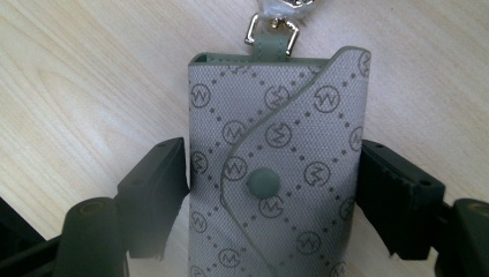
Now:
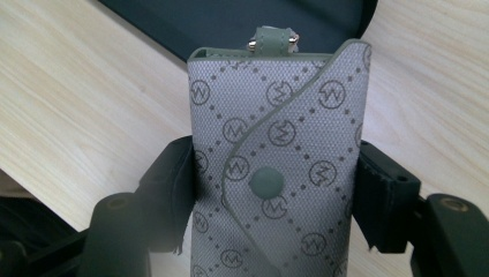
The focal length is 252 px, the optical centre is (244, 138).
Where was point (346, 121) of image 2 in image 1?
moved
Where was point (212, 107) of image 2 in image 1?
moved
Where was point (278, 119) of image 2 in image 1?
moved
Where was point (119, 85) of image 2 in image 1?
out of view
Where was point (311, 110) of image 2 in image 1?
moved
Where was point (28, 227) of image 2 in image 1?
out of view
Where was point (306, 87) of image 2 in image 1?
moved
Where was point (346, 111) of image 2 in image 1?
moved
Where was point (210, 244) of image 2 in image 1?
moved
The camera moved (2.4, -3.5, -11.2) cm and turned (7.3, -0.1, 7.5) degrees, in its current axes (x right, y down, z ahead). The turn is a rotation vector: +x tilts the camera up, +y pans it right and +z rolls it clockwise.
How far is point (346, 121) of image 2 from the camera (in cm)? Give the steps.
Match in image 1: it moved, so can't triangulate
Depth ~ 7.4 cm
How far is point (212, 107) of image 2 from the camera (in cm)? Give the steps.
Match in image 1: it moved, so can't triangulate
Depth ~ 7.8 cm
